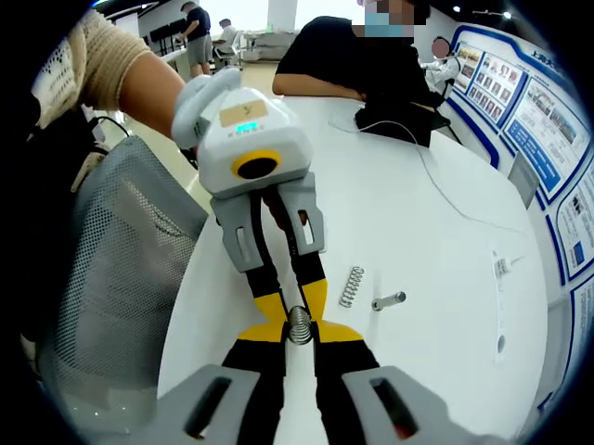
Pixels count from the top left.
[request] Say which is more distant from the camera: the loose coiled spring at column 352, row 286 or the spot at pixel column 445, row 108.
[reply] spot at pixel column 445, row 108
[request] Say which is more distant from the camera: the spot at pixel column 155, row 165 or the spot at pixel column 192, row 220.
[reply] spot at pixel column 192, row 220
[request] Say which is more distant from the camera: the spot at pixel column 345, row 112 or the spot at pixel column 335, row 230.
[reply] spot at pixel column 345, row 112
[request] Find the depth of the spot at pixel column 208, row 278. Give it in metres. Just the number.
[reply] 0.219
